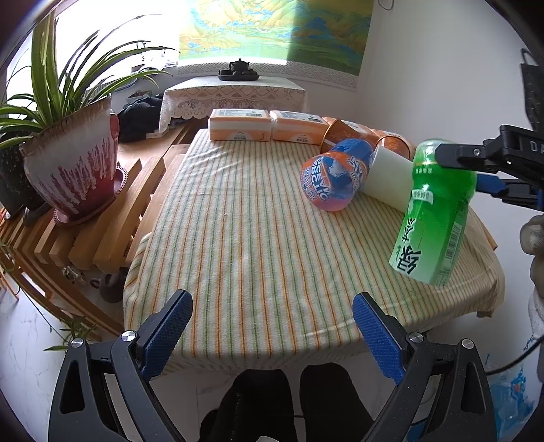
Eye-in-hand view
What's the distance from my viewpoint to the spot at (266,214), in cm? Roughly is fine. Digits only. 23
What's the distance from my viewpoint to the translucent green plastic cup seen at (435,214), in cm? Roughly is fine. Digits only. 13
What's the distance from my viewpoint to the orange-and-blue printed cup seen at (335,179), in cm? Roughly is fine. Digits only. 21
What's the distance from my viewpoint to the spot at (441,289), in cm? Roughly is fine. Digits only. 18
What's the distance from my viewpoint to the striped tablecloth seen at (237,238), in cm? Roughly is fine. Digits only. 20
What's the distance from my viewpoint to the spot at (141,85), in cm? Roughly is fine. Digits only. 112
